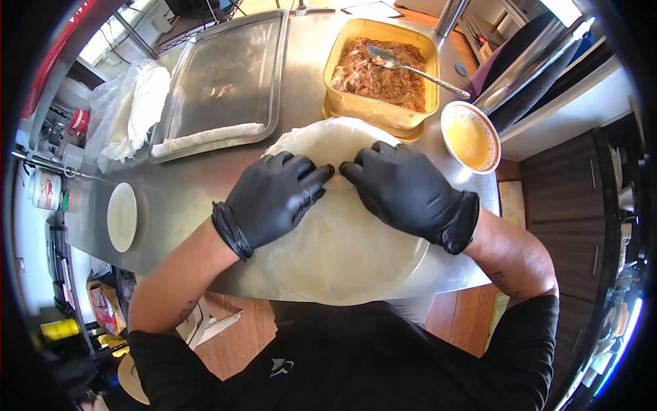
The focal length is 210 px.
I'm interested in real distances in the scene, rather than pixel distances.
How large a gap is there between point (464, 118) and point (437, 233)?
234 millimetres

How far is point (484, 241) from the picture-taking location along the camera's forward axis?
0.18m

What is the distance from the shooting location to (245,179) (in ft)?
0.71

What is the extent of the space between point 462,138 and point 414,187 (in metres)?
0.19

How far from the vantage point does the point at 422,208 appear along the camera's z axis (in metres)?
0.19

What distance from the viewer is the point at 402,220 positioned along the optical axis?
7.87 inches

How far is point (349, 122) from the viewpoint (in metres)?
0.27

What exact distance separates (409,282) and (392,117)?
1.168 feet

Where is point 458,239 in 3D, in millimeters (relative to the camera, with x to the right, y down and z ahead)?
(128, 32, 181)

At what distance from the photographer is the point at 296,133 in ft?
0.87

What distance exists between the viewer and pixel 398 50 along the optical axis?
268mm

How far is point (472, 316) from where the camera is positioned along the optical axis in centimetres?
105.1

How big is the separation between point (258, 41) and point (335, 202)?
15.31 inches

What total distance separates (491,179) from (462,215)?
202 mm

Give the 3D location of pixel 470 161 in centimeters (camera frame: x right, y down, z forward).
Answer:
(22.3, -7.5, 27.7)

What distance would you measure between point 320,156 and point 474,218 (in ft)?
0.65

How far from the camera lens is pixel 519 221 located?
1.05 m

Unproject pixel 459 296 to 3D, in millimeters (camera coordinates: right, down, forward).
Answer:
(790, 544, 1032)
